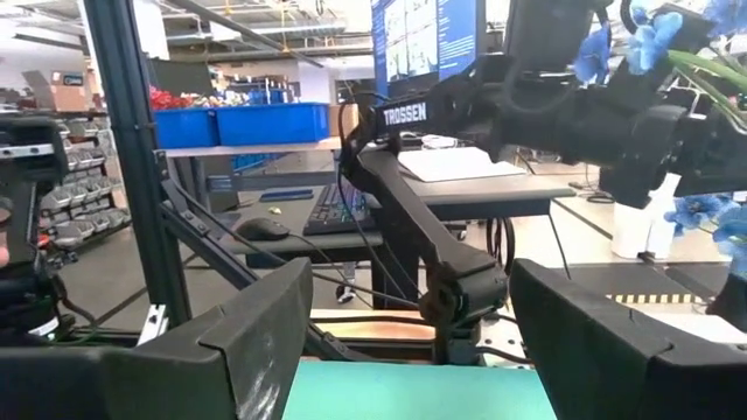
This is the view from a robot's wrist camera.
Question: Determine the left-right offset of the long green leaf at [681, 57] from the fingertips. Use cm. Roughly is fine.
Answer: 17 centimetres right

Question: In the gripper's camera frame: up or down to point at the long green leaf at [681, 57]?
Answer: up

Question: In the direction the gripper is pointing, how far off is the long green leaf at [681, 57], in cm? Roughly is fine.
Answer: 14 centimetres

